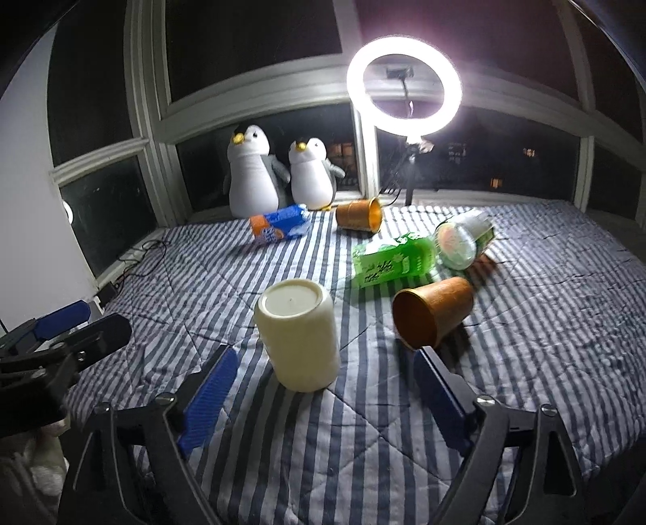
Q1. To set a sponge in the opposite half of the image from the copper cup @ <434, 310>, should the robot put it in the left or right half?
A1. left

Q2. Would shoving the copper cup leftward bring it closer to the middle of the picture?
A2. yes

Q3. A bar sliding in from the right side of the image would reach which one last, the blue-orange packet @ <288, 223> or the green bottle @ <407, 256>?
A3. the blue-orange packet

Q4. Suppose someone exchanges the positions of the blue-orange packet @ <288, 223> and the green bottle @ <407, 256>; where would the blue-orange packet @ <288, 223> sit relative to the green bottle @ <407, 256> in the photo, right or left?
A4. right

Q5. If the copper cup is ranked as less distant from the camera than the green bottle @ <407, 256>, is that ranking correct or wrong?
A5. correct

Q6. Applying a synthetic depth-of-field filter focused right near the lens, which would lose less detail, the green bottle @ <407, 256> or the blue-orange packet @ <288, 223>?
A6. the green bottle

